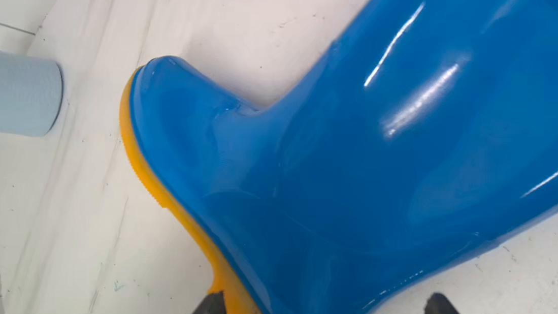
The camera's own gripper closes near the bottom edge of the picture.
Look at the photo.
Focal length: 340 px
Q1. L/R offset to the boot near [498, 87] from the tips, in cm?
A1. 10.4 cm to the right

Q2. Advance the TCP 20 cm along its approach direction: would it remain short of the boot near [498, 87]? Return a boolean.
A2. False

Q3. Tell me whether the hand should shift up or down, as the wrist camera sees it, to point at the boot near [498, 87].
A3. Up

